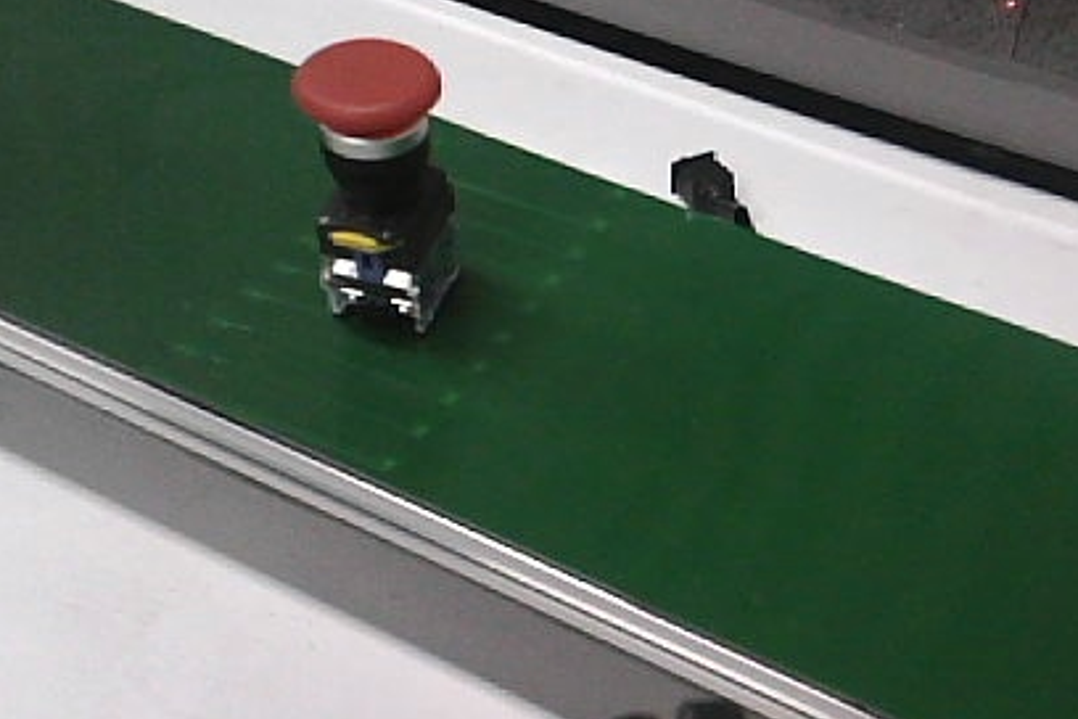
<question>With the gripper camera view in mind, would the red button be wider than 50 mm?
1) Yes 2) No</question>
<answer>2)</answer>
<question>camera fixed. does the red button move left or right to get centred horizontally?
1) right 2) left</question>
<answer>1)</answer>
